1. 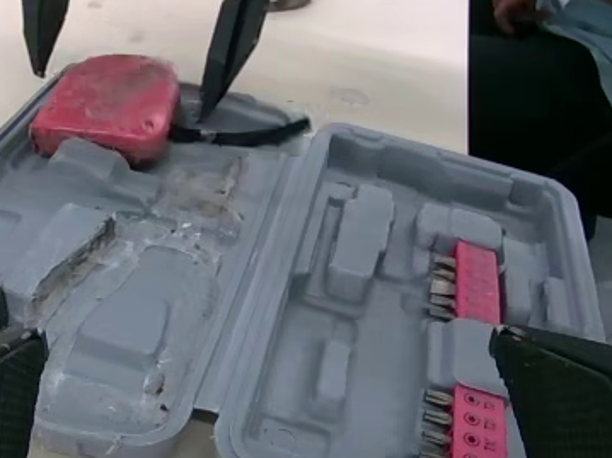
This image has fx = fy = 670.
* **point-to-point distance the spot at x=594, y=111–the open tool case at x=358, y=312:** 0.814 m
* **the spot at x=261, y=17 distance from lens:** 0.286 m
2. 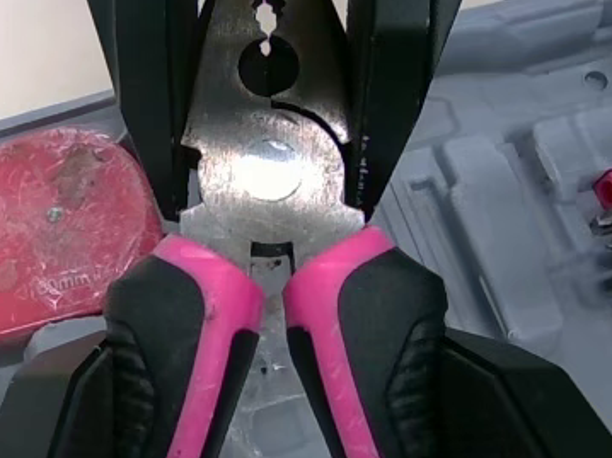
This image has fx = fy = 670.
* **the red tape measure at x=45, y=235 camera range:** 0.179 m
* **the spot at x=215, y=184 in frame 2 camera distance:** 0.101 m
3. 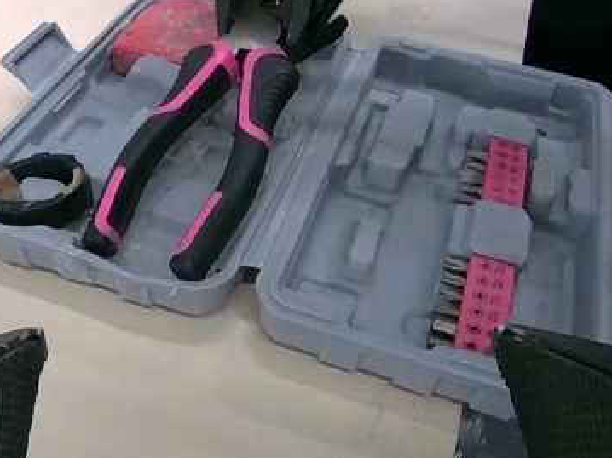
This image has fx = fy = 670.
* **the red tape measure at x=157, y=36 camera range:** 0.338 m
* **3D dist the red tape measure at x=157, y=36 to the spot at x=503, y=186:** 0.182 m
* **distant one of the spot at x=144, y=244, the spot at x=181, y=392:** the spot at x=144, y=244
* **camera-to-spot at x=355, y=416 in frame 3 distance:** 0.219 m
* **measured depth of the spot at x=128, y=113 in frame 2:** 0.091 m
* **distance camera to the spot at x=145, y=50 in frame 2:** 0.090 m
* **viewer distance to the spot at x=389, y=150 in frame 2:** 0.094 m
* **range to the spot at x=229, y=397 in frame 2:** 0.086 m
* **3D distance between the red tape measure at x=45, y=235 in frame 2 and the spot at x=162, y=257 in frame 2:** 0.100 m
